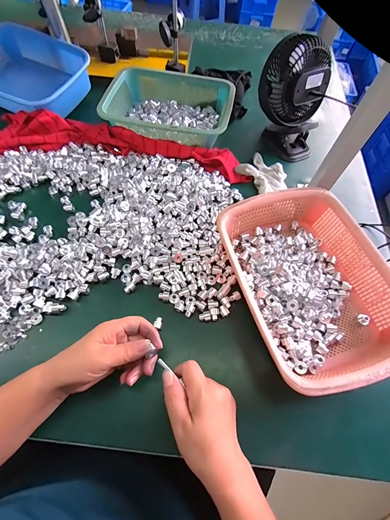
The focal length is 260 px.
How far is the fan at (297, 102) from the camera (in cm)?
54.3
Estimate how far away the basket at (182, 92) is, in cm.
58.1
